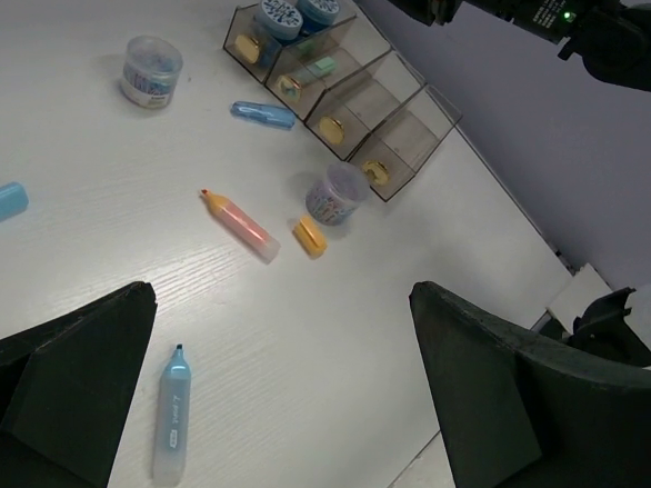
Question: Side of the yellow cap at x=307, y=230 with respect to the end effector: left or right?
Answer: Pretty sure it's right.

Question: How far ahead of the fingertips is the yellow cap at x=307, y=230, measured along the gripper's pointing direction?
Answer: The yellow cap at x=307, y=230: 23.5 cm.

